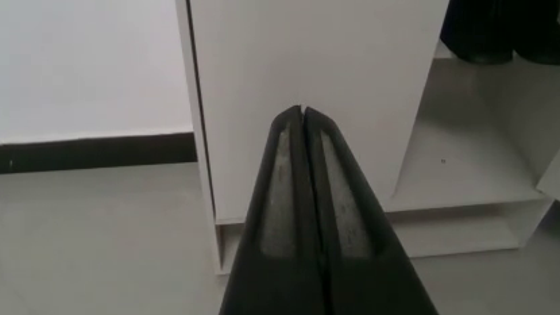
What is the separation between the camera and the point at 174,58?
2.193 feet

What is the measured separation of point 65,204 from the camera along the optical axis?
0.727 m

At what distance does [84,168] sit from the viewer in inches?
30.56

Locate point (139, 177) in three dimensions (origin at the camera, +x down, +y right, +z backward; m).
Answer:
(0.035, -0.247, -0.768)

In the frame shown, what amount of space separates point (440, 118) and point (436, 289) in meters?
0.266

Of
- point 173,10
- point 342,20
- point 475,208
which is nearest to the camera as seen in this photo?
point 342,20

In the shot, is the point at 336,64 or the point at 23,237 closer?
the point at 336,64

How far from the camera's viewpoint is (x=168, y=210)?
0.728 metres

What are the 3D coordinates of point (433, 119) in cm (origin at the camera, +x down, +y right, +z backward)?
(-6.2, 24.6, -72.0)

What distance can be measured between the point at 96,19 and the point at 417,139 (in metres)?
0.505

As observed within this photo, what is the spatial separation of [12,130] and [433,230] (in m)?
0.701

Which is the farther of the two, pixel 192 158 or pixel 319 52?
pixel 192 158

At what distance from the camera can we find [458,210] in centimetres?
73.4

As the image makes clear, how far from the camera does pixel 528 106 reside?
644 mm

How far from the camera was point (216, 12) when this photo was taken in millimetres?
357

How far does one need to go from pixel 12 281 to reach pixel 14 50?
13.31 inches

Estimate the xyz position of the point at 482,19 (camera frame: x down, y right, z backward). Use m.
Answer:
(-0.166, 0.243, -0.534)

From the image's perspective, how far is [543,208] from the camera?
0.634 m

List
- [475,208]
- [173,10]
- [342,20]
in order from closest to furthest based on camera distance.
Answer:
[342,20] → [173,10] → [475,208]

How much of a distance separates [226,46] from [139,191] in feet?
1.457

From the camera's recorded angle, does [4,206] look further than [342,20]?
Yes

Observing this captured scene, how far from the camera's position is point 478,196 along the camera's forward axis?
61.6 cm

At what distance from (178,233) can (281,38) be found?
0.419 meters
